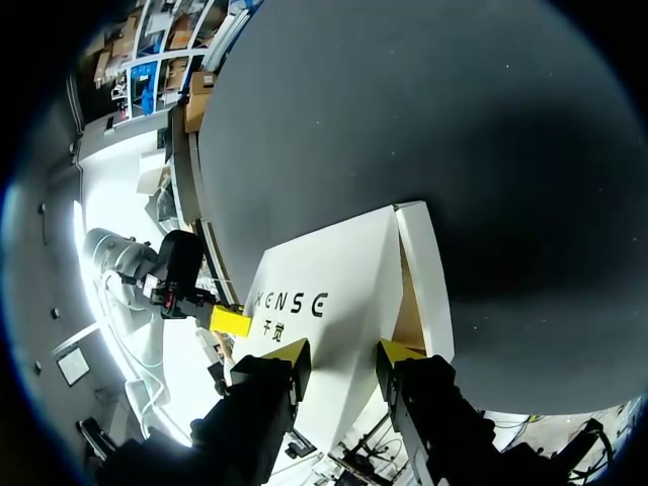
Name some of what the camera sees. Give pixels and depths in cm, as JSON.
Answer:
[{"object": "lid", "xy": [324, 285], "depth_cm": 15.5}]

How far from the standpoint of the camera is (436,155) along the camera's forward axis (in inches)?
4.88

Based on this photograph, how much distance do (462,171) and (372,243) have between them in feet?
0.262

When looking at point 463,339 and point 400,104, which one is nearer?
point 400,104

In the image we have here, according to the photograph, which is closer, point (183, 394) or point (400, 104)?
point (400, 104)

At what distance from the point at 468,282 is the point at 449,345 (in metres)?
0.056

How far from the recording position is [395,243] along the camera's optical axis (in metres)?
0.134

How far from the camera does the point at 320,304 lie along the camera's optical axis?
0.496 ft

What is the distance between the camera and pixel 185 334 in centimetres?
238.5

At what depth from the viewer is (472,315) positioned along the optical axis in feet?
0.464

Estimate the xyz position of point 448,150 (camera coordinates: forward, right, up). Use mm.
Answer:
(117, 73, 73)

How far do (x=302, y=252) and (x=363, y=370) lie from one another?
0.123 metres

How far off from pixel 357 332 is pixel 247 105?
379mm

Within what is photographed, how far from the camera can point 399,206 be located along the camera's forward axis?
133 mm

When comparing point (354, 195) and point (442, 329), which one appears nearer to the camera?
point (442, 329)

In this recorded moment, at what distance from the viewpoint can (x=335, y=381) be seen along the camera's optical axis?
0.364 feet

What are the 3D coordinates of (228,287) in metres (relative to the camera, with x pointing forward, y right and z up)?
(1.260, -0.730, -0.185)

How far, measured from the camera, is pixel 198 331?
251.1 centimetres
